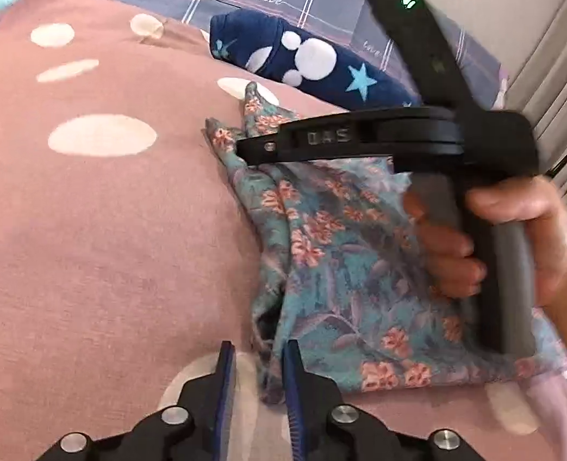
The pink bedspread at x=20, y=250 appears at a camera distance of 0.102 m.
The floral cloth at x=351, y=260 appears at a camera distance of 0.166 m.
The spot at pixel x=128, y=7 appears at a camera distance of 0.487 m.
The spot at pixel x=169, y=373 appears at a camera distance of 0.099 m.
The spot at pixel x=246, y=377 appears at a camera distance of 0.112 m.
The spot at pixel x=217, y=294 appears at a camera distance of 0.132 m.
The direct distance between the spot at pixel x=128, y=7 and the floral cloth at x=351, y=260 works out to 0.638 m.
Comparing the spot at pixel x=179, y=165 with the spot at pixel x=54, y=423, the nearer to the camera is the spot at pixel x=54, y=423.
